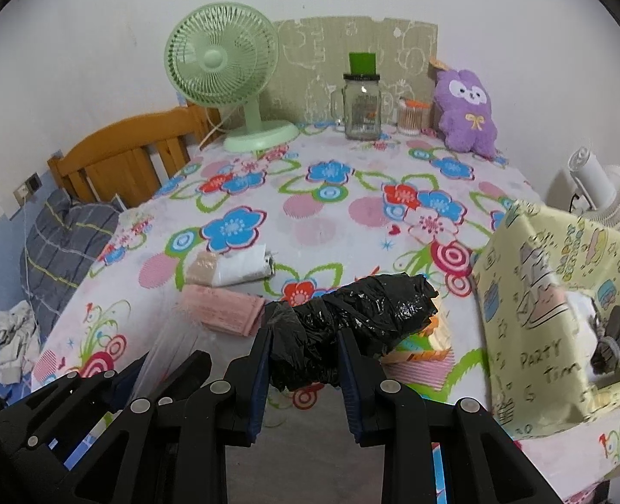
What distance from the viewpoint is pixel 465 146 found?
0.441 metres

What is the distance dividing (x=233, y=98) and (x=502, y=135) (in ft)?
2.159

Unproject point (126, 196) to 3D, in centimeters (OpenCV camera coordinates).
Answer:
(-70.4, -22.6, 83.4)

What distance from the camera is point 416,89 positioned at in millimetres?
514

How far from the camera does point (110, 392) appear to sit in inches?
3.45

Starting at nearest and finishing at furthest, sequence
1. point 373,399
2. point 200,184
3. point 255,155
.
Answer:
point 373,399 < point 200,184 < point 255,155

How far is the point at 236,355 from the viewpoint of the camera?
196 mm

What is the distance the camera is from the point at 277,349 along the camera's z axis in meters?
0.108

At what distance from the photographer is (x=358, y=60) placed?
0.397 metres

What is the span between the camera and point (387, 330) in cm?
12.3

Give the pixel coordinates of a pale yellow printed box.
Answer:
(565, 311)

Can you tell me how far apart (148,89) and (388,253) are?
2.618 feet

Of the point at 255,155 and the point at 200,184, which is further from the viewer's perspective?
the point at 255,155

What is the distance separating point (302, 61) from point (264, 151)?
267 mm

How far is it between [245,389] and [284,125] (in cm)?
58.5

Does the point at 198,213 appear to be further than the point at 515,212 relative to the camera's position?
Yes

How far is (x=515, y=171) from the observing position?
405mm

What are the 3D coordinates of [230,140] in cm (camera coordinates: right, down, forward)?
(-17.1, -24.8, 53.1)
